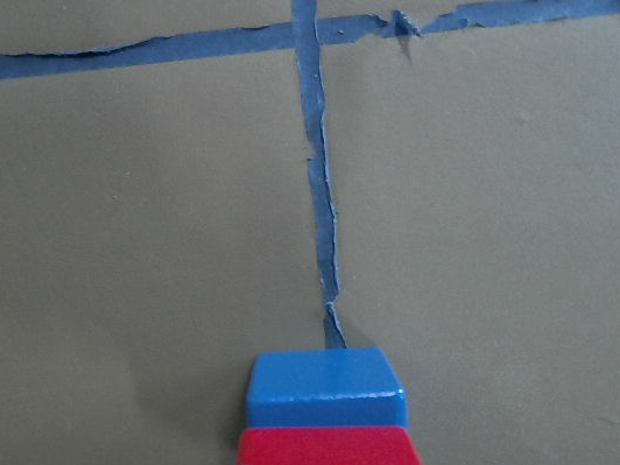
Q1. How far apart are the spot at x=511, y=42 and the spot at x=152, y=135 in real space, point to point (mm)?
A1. They're about 144 mm apart.

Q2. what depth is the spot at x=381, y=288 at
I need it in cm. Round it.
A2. About 22 cm from the camera.

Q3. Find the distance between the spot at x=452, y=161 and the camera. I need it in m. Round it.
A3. About 0.21 m from the camera.

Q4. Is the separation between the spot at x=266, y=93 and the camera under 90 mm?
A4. no

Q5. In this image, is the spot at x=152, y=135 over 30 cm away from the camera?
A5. no

